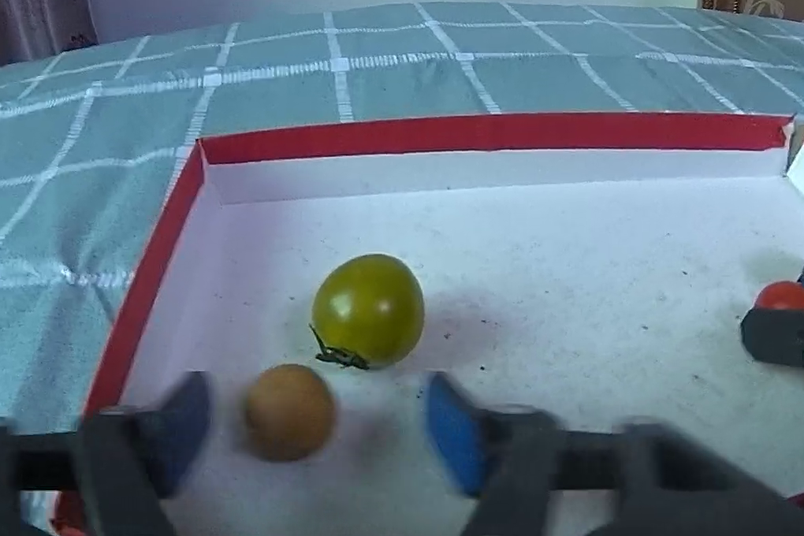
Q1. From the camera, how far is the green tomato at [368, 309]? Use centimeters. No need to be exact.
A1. about 17 centimeters

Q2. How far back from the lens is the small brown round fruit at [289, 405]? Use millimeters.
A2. about 148 millimeters

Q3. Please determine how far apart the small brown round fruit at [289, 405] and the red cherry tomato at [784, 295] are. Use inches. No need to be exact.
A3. about 7 inches

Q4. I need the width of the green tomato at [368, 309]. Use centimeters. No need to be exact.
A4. about 3 centimeters

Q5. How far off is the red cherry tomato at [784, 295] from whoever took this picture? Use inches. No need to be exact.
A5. about 6 inches

